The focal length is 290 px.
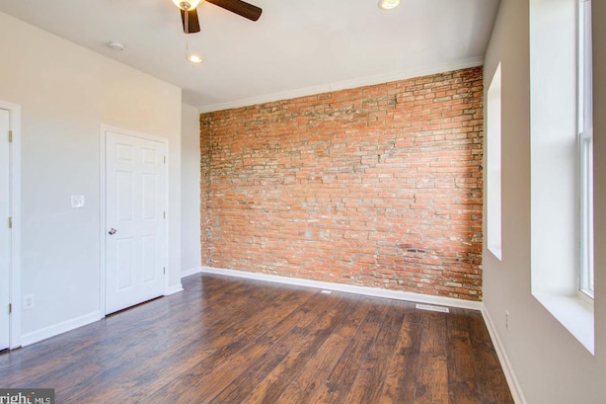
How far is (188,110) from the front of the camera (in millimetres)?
5026

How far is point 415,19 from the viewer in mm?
2574

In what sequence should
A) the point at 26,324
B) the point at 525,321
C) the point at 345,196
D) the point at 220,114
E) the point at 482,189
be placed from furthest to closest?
the point at 220,114 → the point at 345,196 → the point at 482,189 → the point at 26,324 → the point at 525,321

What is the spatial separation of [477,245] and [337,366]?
7.30 ft

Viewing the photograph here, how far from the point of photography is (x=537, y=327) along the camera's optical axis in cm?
153

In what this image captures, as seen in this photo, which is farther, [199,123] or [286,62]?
[199,123]

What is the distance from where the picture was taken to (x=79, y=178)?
2.97m

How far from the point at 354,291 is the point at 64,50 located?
430 centimetres

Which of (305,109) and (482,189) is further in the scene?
(305,109)

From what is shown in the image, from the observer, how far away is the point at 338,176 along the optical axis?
4067mm

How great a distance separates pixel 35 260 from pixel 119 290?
0.94 meters

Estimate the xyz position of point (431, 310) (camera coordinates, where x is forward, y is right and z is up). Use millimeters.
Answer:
(3347, 1497, -1264)

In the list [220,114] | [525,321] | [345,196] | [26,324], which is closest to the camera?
[525,321]

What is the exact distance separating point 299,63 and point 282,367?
3.18 meters

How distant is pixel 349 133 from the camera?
13.1 ft

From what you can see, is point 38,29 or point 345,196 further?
point 345,196

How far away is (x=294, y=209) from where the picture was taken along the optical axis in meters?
4.39

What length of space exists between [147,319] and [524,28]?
4.04 m

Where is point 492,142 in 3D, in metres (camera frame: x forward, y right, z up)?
(3.01, 1.99, 0.62)

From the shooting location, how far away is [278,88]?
4.23m

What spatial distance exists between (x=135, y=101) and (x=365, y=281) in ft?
12.3

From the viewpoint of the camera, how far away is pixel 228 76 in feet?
12.5

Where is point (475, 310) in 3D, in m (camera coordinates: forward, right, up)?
(3.34, 2.00, -1.26)
